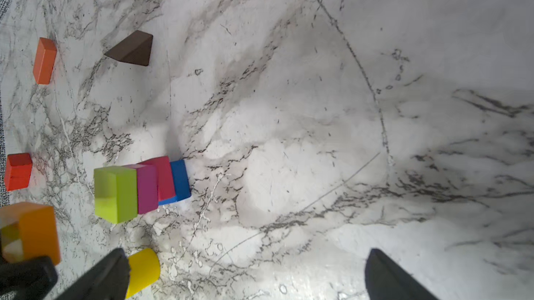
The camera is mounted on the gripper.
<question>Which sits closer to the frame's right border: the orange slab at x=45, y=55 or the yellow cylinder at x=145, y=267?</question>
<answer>The yellow cylinder.</answer>
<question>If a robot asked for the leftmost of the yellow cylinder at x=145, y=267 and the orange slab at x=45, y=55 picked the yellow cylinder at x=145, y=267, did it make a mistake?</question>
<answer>Yes.</answer>
